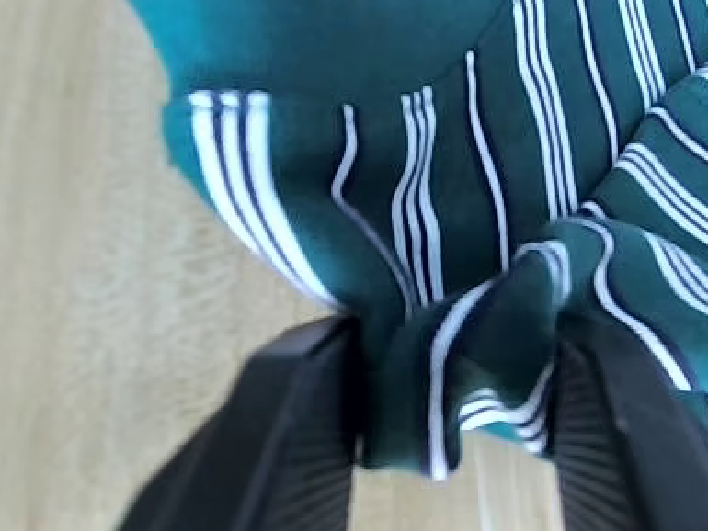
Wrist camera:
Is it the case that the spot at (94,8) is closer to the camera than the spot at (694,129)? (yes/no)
yes
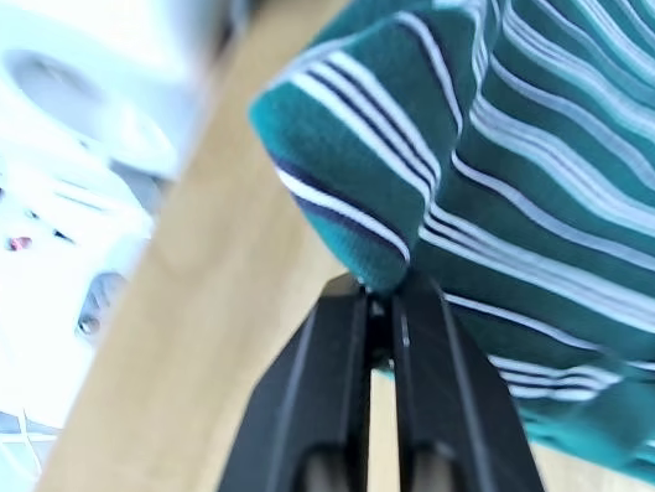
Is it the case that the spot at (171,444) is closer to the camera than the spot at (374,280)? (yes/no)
no
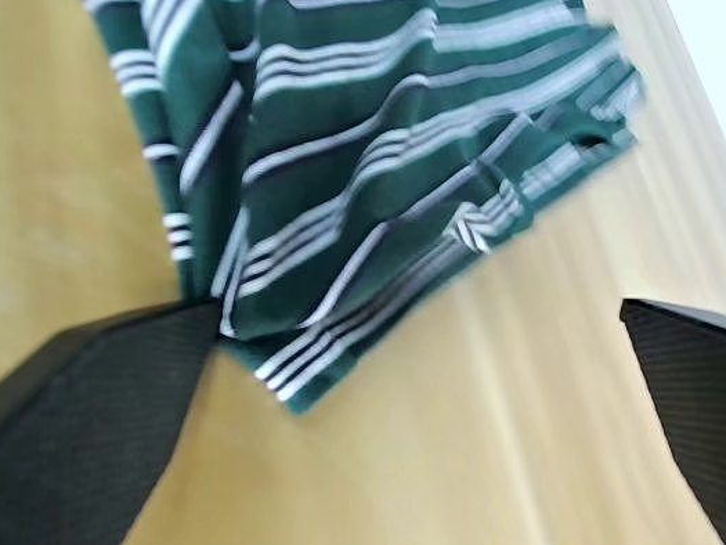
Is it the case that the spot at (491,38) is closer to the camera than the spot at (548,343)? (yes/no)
no
